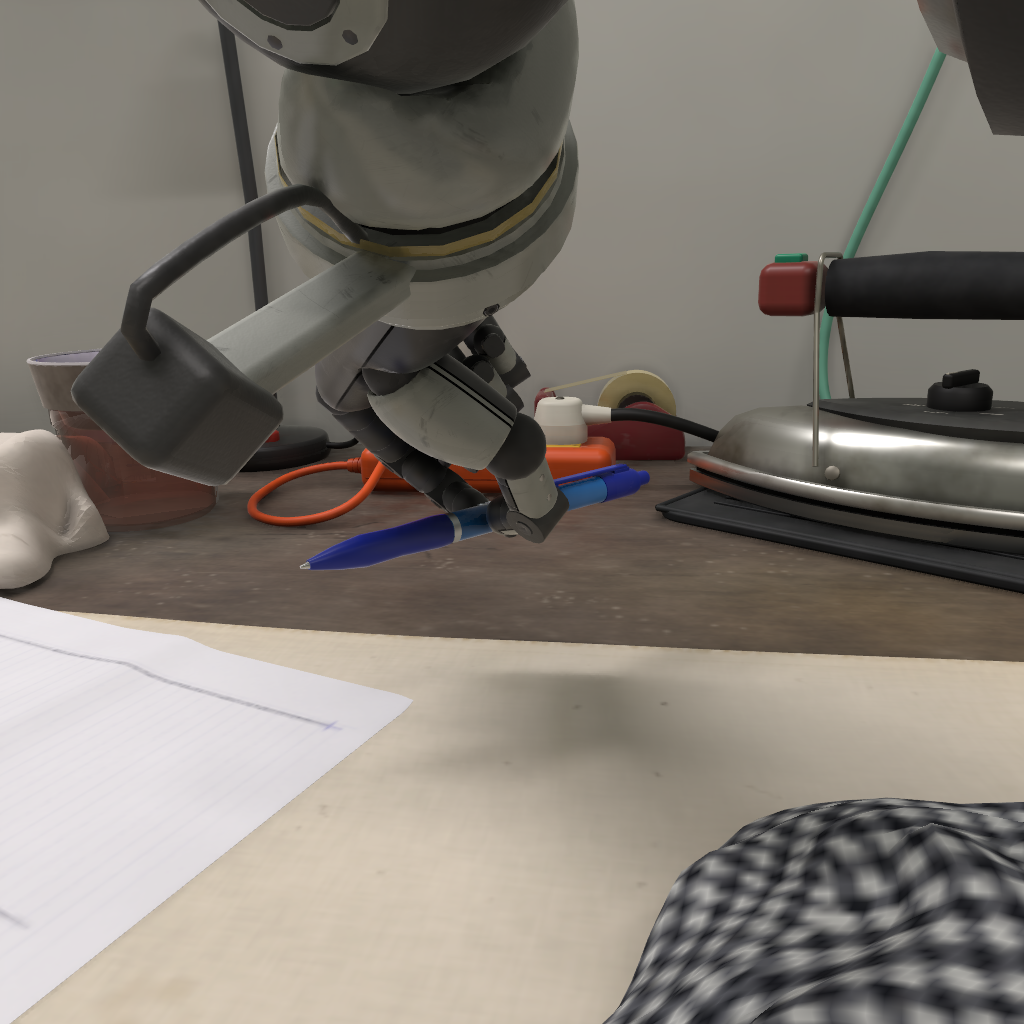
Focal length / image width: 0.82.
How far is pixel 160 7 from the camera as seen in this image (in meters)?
0.686

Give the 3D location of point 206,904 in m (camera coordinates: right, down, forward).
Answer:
(-0.073, 0.094, 0.205)

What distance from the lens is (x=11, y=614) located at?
1.263 ft

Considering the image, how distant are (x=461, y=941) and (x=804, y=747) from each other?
12.6cm

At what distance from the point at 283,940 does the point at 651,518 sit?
357 millimetres

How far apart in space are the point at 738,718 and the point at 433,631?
0.135 meters

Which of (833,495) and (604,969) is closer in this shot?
(604,969)

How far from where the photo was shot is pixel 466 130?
0.136 m

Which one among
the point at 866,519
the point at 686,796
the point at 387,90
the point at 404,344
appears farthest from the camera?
the point at 866,519

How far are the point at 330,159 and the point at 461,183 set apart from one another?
0.021 metres

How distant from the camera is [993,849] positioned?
17.1 cm

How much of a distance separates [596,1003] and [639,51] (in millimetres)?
645

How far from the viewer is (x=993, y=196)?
2.040 feet

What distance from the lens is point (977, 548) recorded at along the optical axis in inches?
16.35

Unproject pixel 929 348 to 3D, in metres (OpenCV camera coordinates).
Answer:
(0.322, -0.126, 0.658)

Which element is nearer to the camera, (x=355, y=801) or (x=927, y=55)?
(x=355, y=801)

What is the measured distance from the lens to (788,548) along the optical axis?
0.450 meters

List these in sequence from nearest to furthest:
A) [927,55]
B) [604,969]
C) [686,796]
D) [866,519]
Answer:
[604,969]
[686,796]
[866,519]
[927,55]

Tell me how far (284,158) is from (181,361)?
1.75 inches

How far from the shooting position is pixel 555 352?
0.708m

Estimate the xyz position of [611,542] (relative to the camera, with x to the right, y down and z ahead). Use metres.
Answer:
(0.055, 0.017, 0.468)

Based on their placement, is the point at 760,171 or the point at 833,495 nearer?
the point at 833,495

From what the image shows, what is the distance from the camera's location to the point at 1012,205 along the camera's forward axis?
621 millimetres
